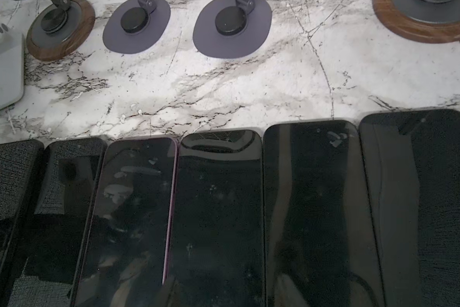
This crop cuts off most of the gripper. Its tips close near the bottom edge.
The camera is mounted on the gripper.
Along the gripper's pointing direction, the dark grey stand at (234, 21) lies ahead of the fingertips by nine inches.
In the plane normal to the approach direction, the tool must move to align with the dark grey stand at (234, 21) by one inch to the right and three inches up.
